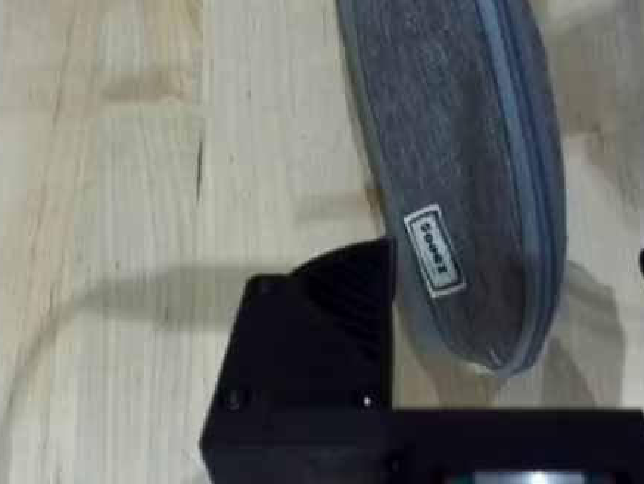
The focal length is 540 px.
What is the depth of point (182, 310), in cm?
24.6
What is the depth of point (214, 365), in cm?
24.3
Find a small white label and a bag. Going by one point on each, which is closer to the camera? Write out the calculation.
Small white label: pixel (444, 279), depth ≈ 22.7 cm
Bag: pixel (497, 124), depth ≈ 19.4 cm
Depths: 19.4 < 22.7
Closer to the camera: bag
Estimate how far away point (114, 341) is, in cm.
23.9
